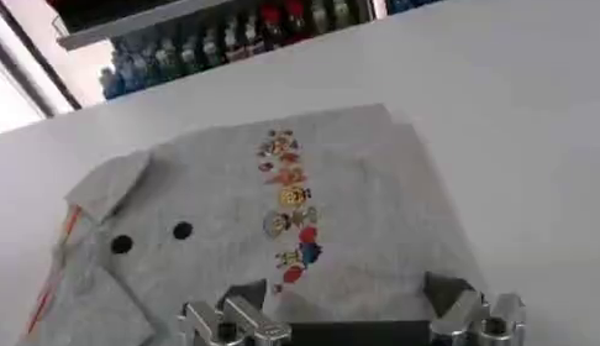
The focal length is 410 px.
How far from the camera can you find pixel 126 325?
265 millimetres

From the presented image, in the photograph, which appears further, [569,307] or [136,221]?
[136,221]

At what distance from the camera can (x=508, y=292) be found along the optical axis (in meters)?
0.21

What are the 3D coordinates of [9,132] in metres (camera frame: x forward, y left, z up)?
(0.623, 0.412, 0.055)

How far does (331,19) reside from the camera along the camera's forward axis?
1.30 m

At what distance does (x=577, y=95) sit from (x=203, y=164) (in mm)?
315

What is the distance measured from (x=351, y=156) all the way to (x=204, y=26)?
1.32m

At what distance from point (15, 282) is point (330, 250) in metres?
0.27

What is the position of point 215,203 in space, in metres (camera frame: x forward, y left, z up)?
(0.327, 0.065, -0.024)

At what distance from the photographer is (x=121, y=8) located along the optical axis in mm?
1283

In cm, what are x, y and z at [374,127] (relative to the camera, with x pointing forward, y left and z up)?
(35.4, -6.5, 3.9)

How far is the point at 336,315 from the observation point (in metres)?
0.23

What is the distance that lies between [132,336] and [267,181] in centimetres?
14.4

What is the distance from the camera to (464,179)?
0.28 meters

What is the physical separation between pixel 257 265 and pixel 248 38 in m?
1.15

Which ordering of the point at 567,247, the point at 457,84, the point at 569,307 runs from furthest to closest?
the point at 457,84
the point at 567,247
the point at 569,307

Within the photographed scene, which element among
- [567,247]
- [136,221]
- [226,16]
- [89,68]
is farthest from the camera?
[89,68]

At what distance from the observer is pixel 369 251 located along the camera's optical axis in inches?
10.00

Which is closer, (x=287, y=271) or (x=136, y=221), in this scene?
(x=287, y=271)

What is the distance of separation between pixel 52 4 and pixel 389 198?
136.0cm

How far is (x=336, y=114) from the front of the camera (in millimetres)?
383

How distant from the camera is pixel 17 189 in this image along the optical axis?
18.90 inches

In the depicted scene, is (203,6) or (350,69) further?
(203,6)
